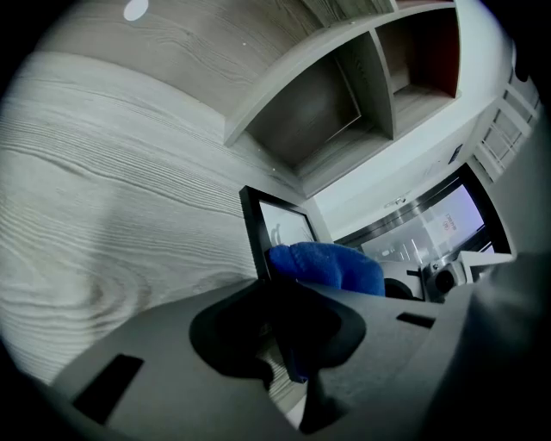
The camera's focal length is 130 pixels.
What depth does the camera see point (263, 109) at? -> The camera is 242 mm from point (263, 109).
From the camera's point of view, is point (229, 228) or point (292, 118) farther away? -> Probably point (292, 118).
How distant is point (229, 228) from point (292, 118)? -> Around 316 mm.
